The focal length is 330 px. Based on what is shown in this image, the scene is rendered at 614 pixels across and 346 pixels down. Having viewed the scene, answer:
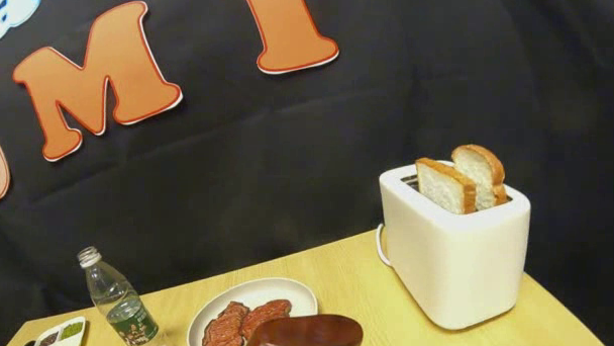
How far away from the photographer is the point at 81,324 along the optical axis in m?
0.495

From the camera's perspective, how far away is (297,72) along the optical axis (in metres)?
0.620

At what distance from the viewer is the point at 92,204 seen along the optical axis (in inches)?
24.26

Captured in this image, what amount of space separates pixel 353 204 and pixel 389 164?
12.6 centimetres

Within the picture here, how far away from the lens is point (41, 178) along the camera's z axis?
0.583 m

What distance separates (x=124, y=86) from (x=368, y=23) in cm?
51.0

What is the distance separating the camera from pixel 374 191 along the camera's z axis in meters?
0.697

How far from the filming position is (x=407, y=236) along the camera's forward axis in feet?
1.283

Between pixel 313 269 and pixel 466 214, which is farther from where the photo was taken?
pixel 313 269

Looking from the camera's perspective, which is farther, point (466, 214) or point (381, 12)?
point (381, 12)

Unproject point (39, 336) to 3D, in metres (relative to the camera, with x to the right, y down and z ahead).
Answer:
(-0.617, 0.394, 0.466)

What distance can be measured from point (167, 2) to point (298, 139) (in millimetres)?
431

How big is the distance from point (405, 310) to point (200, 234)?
0.471 metres

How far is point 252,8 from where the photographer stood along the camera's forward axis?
0.571 meters

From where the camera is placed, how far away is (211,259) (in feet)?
2.267

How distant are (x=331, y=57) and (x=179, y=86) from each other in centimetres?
30.4

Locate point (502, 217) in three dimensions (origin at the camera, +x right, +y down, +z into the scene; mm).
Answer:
(192, 36, 274)

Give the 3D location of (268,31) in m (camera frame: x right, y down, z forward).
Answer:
(-0.063, -0.323, 0.590)

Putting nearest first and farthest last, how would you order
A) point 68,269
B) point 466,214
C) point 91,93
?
point 466,214 < point 91,93 < point 68,269

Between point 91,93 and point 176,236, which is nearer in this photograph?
point 91,93

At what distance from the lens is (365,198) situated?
69.8cm

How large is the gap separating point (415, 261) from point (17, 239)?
3.145 ft

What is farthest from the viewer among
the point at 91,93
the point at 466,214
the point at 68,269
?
the point at 68,269
